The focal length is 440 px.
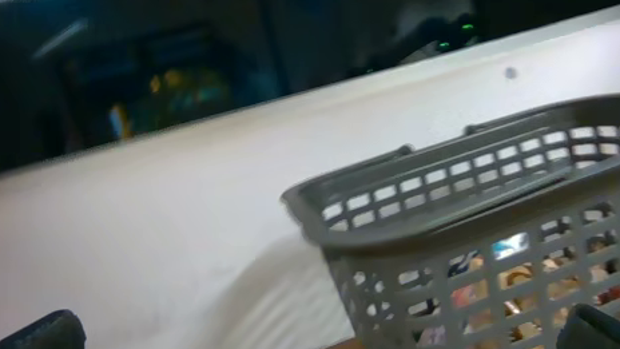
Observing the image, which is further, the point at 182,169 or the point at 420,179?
the point at 182,169

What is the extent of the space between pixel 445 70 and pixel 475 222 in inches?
17.80

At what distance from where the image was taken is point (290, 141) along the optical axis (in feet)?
2.083

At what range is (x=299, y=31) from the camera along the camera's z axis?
25.92 inches

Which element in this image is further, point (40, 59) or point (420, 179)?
point (40, 59)

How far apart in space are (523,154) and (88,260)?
604 mm

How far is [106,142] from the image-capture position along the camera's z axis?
63.2 centimetres

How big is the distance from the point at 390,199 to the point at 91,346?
18.14 inches

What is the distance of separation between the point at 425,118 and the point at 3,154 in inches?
23.47

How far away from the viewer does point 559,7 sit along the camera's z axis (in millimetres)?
706

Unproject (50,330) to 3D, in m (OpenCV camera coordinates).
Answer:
(-0.046, 0.028, 0.079)

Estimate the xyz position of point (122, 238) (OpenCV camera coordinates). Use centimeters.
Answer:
(-25.7, 8.8, 61.5)

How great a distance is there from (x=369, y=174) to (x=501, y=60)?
1.028 ft

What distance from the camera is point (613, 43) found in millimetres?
674

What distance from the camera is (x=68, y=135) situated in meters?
0.627

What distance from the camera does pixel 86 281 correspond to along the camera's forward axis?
0.611 metres

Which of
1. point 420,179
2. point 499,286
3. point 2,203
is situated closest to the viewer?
point 499,286

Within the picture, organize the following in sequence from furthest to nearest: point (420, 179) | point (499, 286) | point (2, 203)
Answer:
point (2, 203), point (420, 179), point (499, 286)

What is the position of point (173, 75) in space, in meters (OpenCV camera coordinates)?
(-0.195, -0.142, 0.640)

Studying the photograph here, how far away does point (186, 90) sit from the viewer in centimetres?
64.4

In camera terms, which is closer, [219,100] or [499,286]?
[499,286]

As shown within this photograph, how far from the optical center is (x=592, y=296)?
0.301 m

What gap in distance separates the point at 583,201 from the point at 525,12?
0.542 meters
